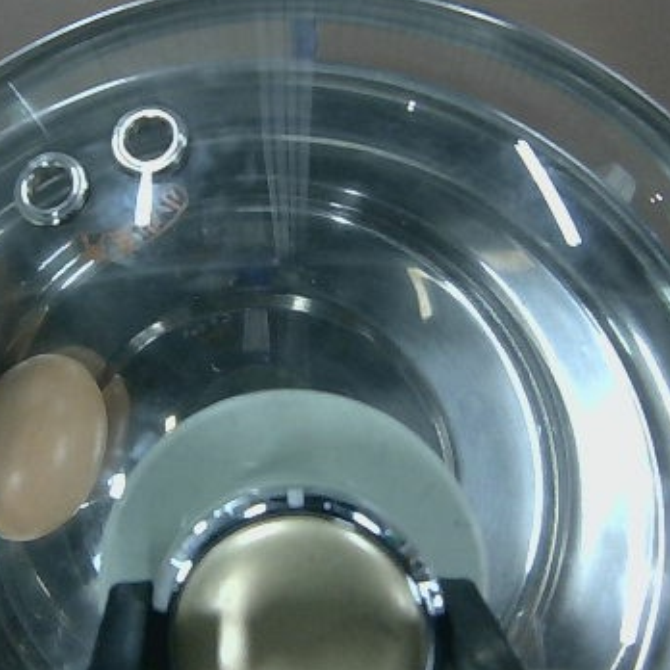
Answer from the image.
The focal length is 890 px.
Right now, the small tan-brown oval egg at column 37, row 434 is 12.9 centimetres from the gripper tips.
